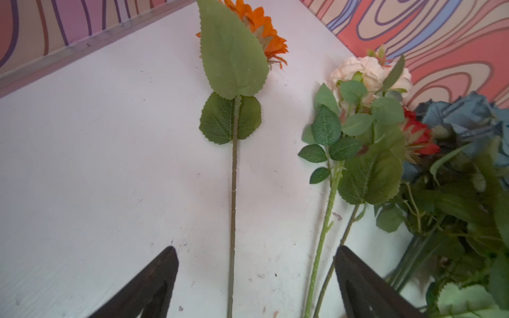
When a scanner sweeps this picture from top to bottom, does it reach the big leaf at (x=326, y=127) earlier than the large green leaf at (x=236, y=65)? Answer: No.
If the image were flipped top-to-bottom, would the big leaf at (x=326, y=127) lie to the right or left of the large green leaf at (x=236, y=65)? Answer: Right.
